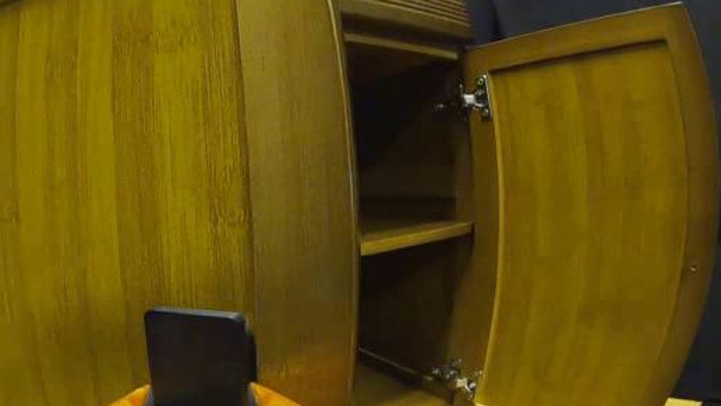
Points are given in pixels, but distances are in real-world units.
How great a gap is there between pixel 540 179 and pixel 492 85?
120mm

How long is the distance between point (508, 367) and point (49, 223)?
498mm

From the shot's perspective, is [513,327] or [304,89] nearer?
[304,89]

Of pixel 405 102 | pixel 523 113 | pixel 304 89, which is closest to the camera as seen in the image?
pixel 304 89

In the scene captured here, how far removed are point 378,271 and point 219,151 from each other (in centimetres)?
54.5

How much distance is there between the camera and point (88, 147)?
14.2cm

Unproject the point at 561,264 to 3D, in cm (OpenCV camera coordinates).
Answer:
(21.3, 6.9, 42.5)

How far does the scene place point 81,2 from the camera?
0.448 ft

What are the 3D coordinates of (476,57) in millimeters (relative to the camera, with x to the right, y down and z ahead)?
(141, -175, 469)

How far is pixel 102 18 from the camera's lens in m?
0.14

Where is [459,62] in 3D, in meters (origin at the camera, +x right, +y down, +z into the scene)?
(0.125, -0.177, 0.488)

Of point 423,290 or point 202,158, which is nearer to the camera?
point 202,158

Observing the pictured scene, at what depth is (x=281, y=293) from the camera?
0.14 meters

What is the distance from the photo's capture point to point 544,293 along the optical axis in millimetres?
441

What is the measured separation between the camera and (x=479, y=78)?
46.7cm

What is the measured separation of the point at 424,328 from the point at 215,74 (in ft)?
1.75

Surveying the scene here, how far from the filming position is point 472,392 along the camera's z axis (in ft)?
1.67

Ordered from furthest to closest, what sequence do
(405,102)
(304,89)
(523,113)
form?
1. (405,102)
2. (523,113)
3. (304,89)

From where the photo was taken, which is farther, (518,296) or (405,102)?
(405,102)

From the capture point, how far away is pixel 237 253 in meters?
0.14

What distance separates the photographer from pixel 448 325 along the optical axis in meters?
0.56

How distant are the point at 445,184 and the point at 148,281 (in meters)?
0.44
